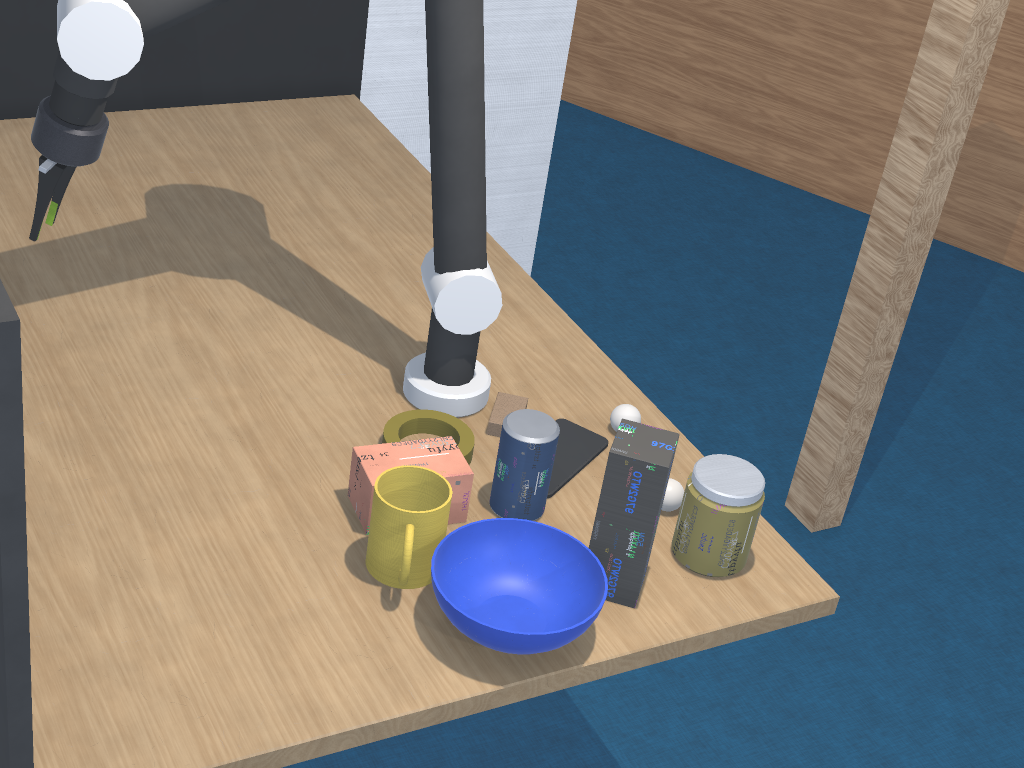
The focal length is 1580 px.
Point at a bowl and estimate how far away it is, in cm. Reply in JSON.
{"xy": [517, 584], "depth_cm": 174.6}
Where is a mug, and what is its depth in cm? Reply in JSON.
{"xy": [407, 532], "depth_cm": 166.2}
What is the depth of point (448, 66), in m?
1.767
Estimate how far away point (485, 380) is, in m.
2.033
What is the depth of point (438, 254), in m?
1.919
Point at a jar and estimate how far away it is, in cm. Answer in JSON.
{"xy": [718, 515], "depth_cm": 176.4}
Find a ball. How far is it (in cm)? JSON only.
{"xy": [624, 413], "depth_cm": 201.3}
